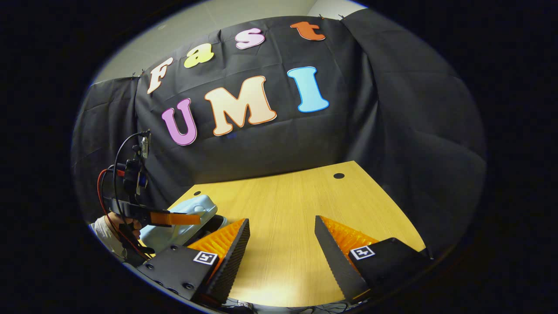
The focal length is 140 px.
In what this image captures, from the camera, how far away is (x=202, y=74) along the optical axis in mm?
608

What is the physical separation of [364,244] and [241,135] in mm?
770

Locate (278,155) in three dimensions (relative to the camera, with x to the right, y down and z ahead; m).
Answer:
(-0.004, -0.037, 0.799)

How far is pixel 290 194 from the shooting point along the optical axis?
63.2cm

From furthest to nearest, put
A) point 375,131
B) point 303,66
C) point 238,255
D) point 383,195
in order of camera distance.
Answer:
point 375,131 > point 303,66 > point 383,195 > point 238,255

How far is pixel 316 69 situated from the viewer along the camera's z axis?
2.017ft

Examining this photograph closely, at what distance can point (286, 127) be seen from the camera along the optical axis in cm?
73.8

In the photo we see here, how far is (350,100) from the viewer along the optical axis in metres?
0.669

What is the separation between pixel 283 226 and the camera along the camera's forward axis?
444 mm

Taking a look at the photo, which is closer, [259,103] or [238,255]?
[238,255]

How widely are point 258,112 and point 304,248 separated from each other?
728mm

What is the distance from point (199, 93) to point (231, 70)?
0.248 metres

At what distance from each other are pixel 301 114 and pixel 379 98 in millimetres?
559

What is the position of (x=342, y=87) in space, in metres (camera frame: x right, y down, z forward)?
(0.369, -0.487, 0.639)

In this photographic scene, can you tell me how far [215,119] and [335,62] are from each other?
0.827 m

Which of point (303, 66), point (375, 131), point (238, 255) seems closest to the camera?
point (238, 255)

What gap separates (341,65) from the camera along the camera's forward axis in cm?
58.4

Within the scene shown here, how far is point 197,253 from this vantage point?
0.205 ft

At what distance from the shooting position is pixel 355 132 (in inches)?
29.52

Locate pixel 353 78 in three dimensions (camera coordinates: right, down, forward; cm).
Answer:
(45.2, -56.6, 61.2)

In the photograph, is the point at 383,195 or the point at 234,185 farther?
the point at 234,185

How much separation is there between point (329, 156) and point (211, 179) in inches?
31.75
